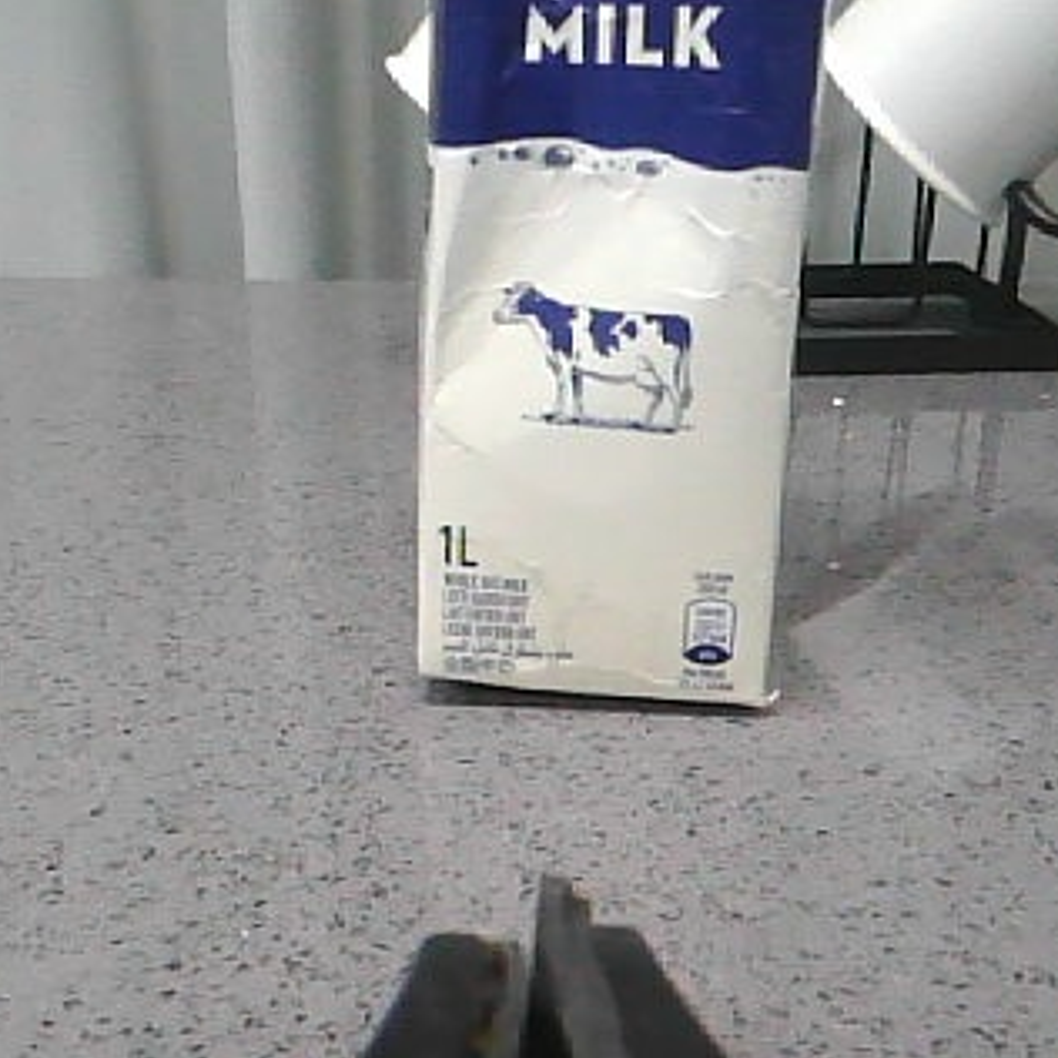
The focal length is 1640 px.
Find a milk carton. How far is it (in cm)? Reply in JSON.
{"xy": [627, 78], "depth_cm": 29.9}
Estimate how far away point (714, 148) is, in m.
0.300
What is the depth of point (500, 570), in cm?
33.9
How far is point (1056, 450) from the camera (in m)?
0.517
